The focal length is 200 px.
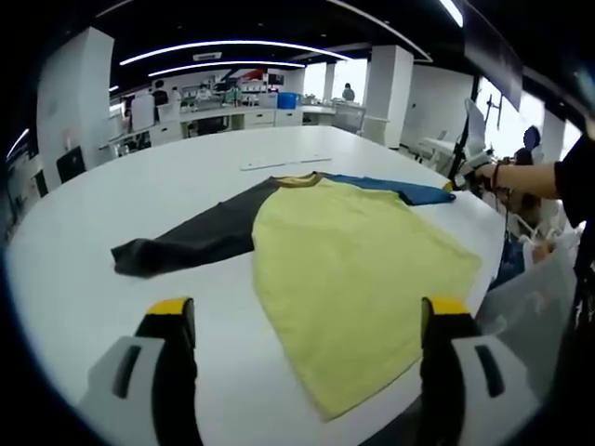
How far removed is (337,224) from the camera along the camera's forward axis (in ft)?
1.093

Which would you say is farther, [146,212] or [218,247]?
[146,212]

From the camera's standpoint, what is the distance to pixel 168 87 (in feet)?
12.423

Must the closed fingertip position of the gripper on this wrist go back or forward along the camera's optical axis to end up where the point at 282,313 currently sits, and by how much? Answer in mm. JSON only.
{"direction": "forward", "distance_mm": 70}

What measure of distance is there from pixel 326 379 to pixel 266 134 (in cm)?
96.4

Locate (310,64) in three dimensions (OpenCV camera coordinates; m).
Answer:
(0.182, -5.389, 5.307)

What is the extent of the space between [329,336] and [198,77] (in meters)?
7.000

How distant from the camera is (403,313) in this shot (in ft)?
0.646

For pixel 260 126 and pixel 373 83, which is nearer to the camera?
pixel 260 126

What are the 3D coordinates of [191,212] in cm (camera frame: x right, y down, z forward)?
(-21.9, -1.3, 33.3)

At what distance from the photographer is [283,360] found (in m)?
0.151

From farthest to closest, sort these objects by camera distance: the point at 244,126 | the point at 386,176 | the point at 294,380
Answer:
the point at 244,126 → the point at 386,176 → the point at 294,380

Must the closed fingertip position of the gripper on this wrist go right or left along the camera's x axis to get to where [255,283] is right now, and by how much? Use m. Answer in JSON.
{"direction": "left", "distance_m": 0.059}

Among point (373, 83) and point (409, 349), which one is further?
point (373, 83)

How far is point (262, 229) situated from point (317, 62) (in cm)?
719.9

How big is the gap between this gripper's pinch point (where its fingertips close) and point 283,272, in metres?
0.121

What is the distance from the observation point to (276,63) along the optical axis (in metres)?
5.047

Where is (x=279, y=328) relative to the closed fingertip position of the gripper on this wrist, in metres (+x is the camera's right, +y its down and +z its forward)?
(-0.025, 0.063, 0.056)

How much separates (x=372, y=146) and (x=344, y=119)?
2.039m

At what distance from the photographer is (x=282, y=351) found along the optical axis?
160 millimetres

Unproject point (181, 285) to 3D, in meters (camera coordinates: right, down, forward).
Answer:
(-0.159, 0.086, 0.205)

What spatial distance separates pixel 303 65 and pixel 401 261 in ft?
24.510

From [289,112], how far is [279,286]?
256.9cm

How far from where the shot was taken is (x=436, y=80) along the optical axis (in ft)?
9.956

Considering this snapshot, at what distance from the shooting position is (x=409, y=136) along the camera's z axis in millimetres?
4304

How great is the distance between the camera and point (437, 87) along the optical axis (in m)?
3.116

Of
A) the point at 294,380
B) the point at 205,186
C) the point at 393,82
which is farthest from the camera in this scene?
the point at 393,82
